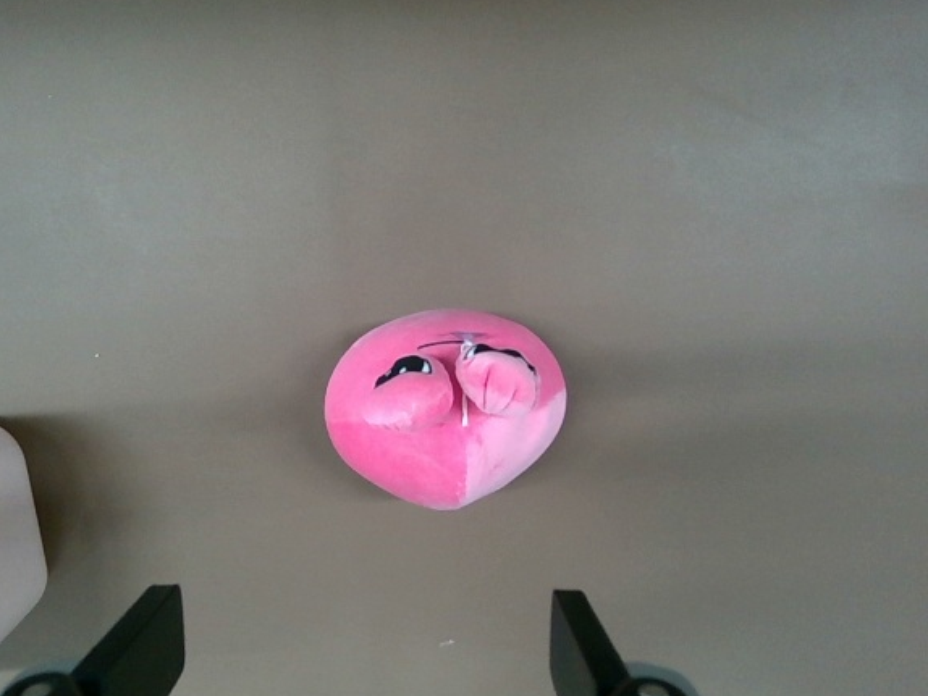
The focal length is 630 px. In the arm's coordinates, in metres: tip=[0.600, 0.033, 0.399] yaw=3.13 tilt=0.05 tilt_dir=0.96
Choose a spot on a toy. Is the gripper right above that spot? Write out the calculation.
Toy: pixel (445, 401)
Where the gripper would land: (404, 417)
Gap right in the image ~ 0.025 m
Gap up in the image ~ 0.009 m
Image right, in the arm's axes = (cos(yaw), sin(yaw)) = (cos(3.13), sin(3.13)) = (-1.000, 0.012)
Image up, in the arm's axes = (-sin(yaw), cos(yaw)) = (-0.012, -1.000)
Move = gap right * image right + gap up * image up = 0.025 * (-1.000, 0.012) + 0.009 * (-0.012, -1.000) = (-0.025, -0.009) m
Goal = tip + move = (0.600, 0.033) + (-0.025, -0.009) = (0.575, 0.024) m
Distance to move = sqrt((-0.025)**2 + (-0.009)**2) = 0.027 m
Lined up (within 0.02 m)? 0.027 >= 0.02, so no
